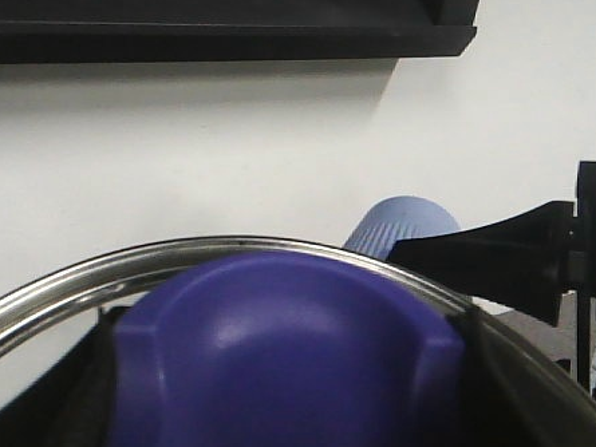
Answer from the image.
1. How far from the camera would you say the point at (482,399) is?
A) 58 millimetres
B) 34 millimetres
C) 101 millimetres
C
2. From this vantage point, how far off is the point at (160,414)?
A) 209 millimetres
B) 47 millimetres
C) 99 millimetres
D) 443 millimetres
C
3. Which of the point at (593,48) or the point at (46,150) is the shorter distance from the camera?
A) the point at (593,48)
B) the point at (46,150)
B
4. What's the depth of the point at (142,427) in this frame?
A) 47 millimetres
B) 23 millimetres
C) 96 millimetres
C
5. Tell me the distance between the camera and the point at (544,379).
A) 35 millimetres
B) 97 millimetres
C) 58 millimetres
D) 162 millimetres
B
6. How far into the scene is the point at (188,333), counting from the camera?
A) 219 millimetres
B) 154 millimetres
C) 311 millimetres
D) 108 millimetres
D
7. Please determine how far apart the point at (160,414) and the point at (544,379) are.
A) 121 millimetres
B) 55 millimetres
B
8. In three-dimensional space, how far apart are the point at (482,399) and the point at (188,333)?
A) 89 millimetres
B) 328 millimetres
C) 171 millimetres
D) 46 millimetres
D
